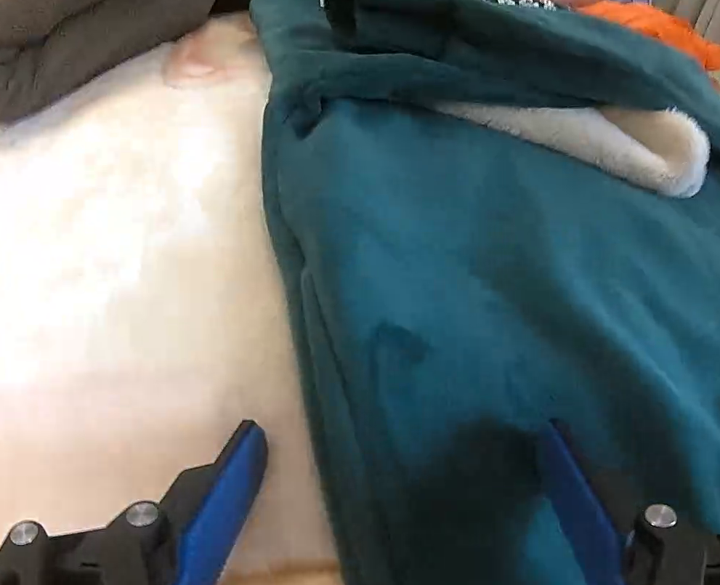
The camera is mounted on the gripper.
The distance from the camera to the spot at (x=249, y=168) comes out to 20 cm.
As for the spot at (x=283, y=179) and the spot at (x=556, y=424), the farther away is the spot at (x=283, y=179).
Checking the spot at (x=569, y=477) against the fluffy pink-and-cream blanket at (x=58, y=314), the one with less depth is the spot at (x=569, y=477).
